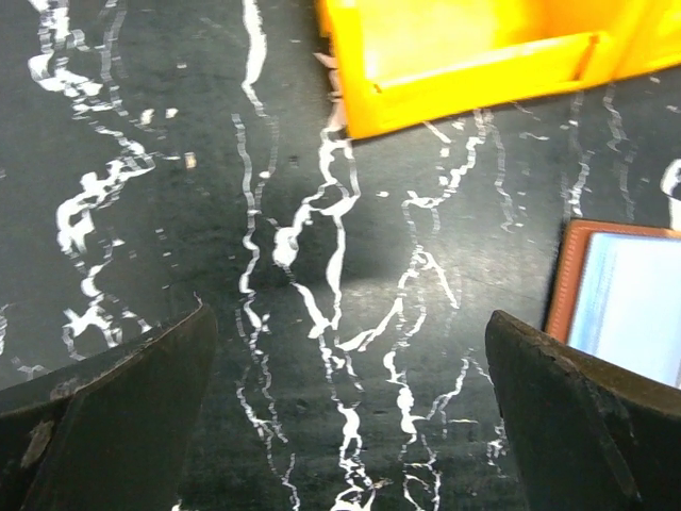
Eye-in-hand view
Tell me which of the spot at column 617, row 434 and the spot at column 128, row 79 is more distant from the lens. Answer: The spot at column 128, row 79 is the farther one.
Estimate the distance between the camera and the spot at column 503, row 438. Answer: 27.0 cm, roughly.
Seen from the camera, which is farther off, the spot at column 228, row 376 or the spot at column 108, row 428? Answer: That's the spot at column 228, row 376.
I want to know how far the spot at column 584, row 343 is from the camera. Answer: That's 25.2 cm.
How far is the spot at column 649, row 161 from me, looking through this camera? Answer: Around 24.1 cm.
